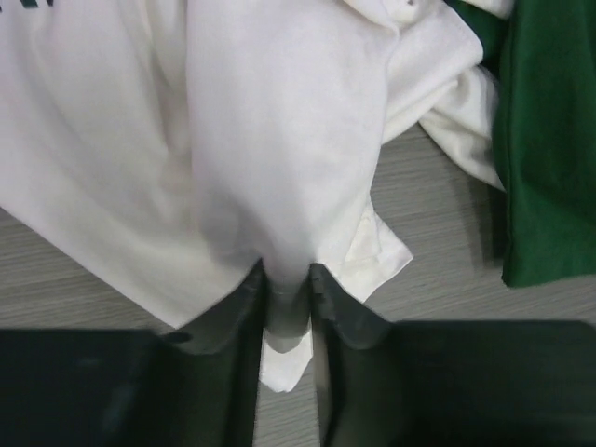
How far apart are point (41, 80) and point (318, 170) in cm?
9.7

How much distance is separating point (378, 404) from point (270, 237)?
10.0 cm

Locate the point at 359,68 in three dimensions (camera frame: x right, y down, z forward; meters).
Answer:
(0.023, -0.060, 0.138)

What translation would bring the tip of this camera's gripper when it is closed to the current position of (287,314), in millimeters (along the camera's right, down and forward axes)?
(-1, 17, -5)

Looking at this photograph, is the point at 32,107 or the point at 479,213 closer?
the point at 32,107

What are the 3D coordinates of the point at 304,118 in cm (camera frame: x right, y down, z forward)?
(0.2, -3.9, 13.3)

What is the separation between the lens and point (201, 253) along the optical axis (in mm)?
152

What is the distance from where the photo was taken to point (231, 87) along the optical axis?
12.4 cm

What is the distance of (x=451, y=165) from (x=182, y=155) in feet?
0.47

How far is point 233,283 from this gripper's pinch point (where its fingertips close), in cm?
2.6

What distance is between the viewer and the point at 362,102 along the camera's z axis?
5.55 inches

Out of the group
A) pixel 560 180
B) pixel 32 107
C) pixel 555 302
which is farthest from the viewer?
pixel 555 302

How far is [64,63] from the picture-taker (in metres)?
0.12

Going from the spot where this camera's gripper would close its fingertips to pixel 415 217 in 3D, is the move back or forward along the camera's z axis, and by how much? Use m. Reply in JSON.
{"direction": "forward", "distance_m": 0.049}

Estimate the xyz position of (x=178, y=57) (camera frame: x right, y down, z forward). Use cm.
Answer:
(-4.2, -5.9, 12.8)

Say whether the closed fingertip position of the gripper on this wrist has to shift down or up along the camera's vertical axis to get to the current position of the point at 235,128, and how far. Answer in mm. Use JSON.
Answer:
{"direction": "up", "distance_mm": 52}

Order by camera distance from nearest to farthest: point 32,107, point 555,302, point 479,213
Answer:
1. point 32,107
2. point 479,213
3. point 555,302

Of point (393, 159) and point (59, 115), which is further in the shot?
point (393, 159)

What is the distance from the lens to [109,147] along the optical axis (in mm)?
129

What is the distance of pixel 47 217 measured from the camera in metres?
0.14

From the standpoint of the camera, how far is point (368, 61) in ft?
0.46

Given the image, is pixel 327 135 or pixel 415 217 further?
pixel 415 217

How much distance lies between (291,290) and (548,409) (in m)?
0.12

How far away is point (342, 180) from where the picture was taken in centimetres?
14.2

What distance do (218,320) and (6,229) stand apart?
117 mm

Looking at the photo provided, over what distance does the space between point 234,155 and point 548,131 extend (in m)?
0.15

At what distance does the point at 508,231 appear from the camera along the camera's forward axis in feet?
0.62
